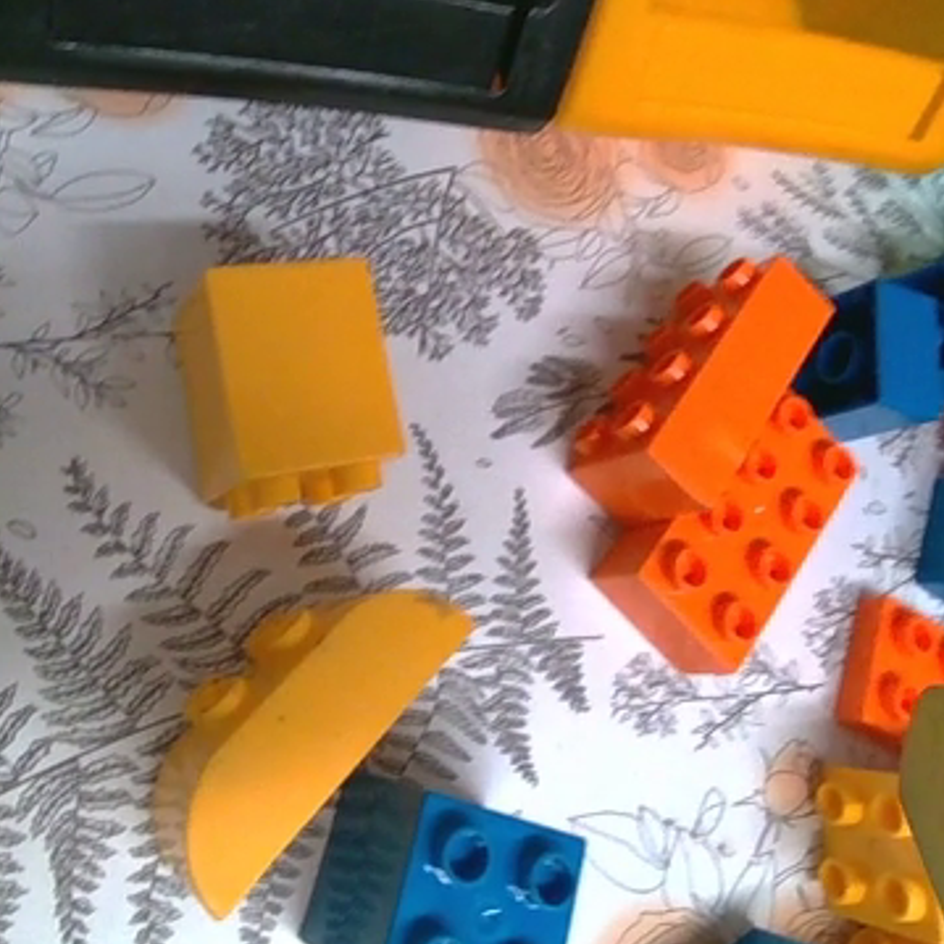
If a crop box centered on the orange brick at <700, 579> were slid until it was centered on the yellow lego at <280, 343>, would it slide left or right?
left
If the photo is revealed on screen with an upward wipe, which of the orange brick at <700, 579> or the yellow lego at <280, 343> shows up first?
the orange brick
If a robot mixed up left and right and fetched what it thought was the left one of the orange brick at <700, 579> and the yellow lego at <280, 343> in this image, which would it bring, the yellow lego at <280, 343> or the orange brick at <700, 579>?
the orange brick
